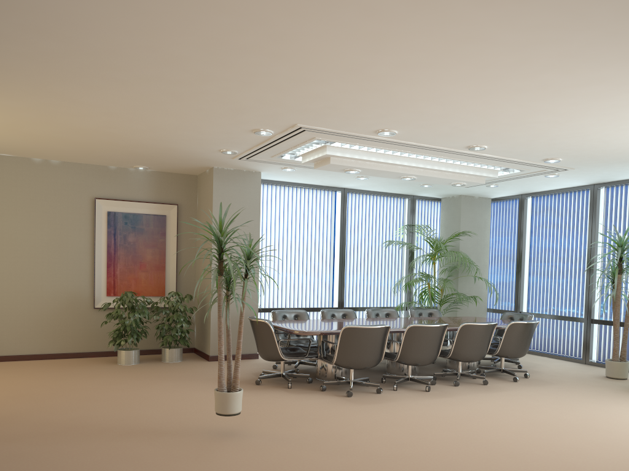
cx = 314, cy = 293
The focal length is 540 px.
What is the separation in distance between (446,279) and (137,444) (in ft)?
22.4

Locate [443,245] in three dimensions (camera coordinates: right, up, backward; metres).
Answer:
(2.31, 0.86, -9.71)

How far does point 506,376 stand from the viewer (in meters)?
7.88

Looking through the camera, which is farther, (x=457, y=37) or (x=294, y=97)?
(x=294, y=97)

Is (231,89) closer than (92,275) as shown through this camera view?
Yes

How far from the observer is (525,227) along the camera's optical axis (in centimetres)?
1041

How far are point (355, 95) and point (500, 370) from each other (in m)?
4.77

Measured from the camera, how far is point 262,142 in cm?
669

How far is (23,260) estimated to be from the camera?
26.6 feet

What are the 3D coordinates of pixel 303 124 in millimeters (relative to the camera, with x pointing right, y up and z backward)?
(-115, 1810, -5797)

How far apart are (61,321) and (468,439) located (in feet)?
21.0

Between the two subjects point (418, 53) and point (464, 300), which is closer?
point (418, 53)

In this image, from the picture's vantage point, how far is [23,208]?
26.4 ft

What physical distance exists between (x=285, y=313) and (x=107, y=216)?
324cm

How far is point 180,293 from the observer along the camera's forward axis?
333 inches

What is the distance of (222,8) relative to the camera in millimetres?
3251

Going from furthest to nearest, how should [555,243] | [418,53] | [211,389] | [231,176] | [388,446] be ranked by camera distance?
[555,243], [231,176], [211,389], [388,446], [418,53]

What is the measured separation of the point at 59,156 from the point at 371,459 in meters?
6.41

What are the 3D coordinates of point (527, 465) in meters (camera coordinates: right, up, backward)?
(1.67, -1.35, -4.24)

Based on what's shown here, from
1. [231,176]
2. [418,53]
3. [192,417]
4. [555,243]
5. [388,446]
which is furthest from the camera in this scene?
[555,243]

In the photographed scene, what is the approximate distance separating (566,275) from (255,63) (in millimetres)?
7622

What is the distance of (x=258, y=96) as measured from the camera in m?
4.90

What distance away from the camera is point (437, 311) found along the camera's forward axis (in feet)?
31.3
